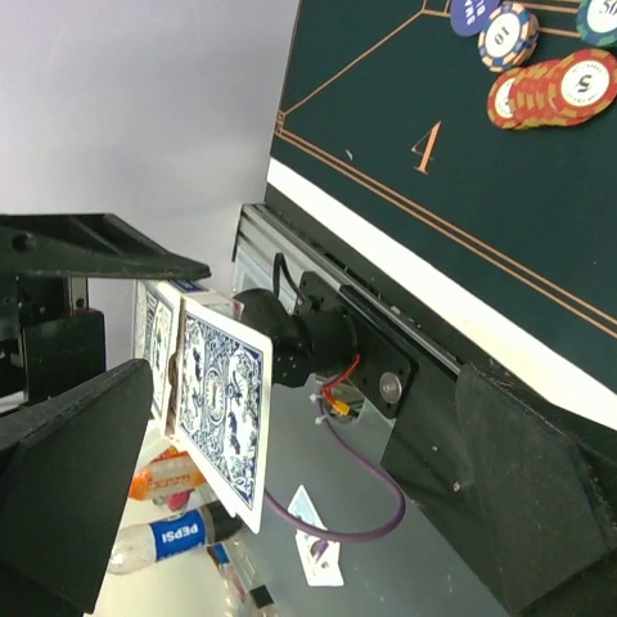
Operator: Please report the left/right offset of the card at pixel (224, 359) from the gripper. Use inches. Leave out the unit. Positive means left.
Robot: +1.2
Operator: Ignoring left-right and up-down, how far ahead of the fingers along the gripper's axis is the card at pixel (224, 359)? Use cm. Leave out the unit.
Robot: 2.2
